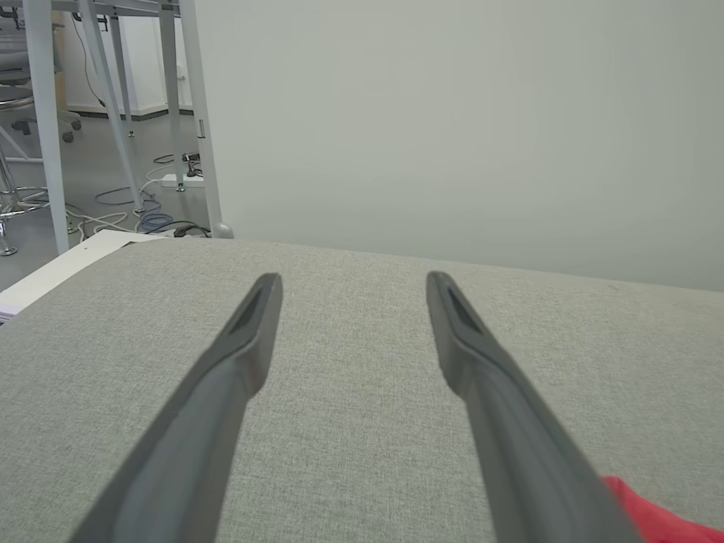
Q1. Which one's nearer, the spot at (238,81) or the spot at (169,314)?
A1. The spot at (169,314)

